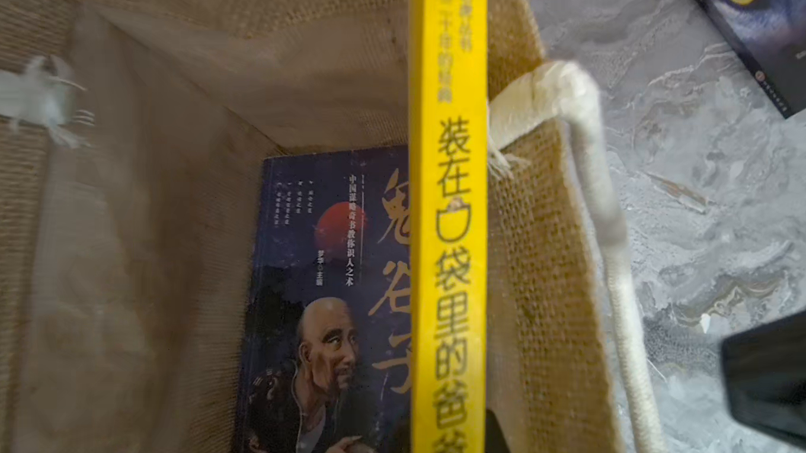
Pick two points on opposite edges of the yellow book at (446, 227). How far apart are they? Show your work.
Physical span ≈ 1.2 cm
Endpoints: (411, 227), (487, 227)
Span in the image = 487 - 411 = 76 px
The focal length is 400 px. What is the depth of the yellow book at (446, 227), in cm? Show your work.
Depth = focal length * physical span / span in the image = 400 * 1.2 / 76 = 6.3 cm
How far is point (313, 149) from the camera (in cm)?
29.2
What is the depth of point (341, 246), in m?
0.260
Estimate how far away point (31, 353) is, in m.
0.133
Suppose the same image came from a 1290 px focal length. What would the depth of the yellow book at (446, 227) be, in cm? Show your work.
Depth = focal length * physical span / span in the image = 1290 * 1.2 / 76 = 20.4 cm
